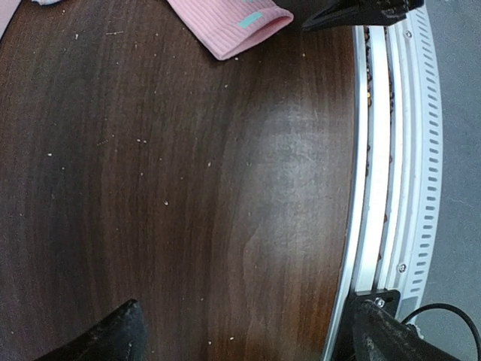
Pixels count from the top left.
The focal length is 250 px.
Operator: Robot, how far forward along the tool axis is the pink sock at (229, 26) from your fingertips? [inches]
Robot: 6.7
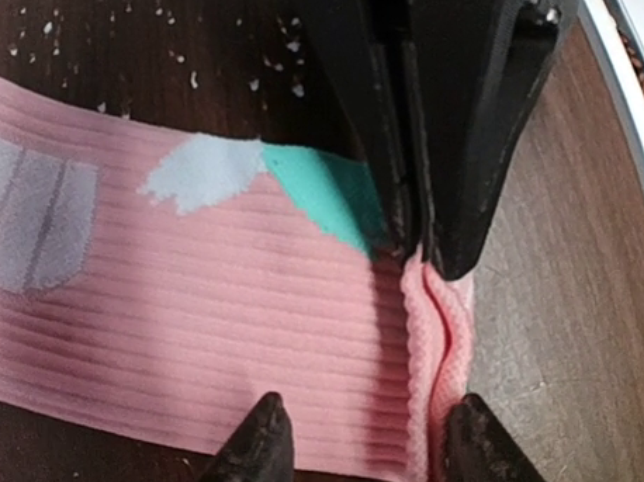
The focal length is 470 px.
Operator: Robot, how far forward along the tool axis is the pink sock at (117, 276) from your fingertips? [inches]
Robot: 1.0
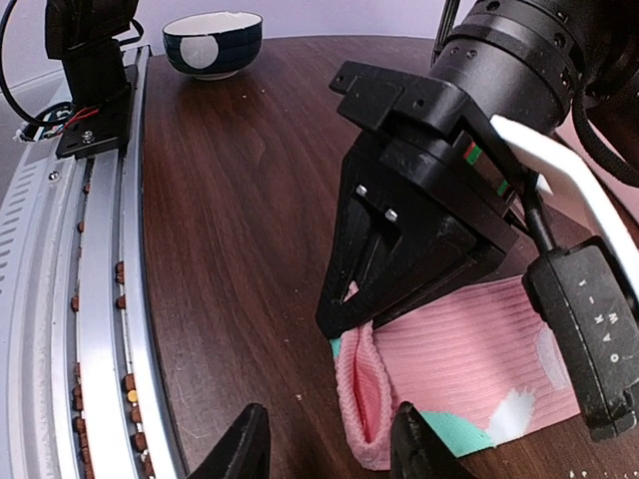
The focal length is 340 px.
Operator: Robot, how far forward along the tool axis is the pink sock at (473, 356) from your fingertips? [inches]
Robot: 2.0
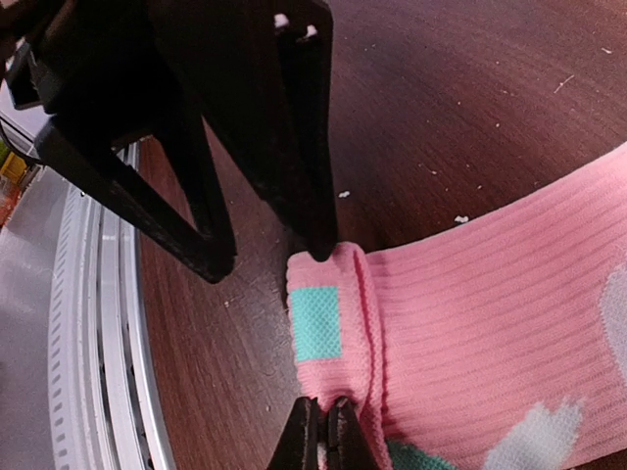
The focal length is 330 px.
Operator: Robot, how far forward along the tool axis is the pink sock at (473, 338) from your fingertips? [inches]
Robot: 0.2
